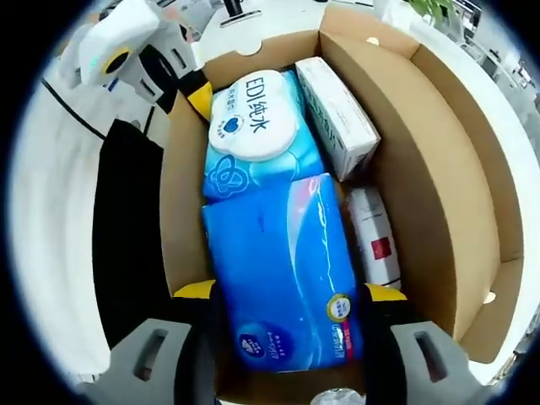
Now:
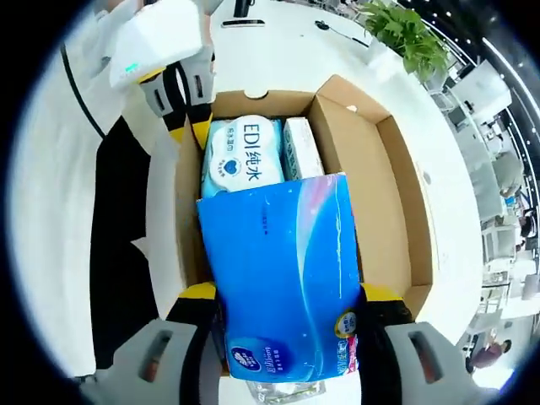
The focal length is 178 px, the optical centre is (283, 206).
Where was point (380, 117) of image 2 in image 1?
[411, 48]
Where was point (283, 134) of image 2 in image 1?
[298, 81]
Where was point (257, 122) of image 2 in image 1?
[262, 75]
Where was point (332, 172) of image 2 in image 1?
[368, 99]
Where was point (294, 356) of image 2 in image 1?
moved
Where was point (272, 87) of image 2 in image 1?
hidden
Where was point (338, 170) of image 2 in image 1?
[374, 91]
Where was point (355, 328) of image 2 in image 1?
on the gripper
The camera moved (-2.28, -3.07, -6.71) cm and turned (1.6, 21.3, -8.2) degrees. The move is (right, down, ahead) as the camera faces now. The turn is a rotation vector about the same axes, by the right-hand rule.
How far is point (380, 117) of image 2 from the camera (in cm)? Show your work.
Same point in image 1: (411, 48)
Lens distortion: too large to triangulate
Estimated depth ~ 25.4 cm
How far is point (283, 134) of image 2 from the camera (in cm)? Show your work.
Same point in image 1: (298, 81)
Lens distortion: too large to triangulate
Estimated depth ~ 22.7 cm
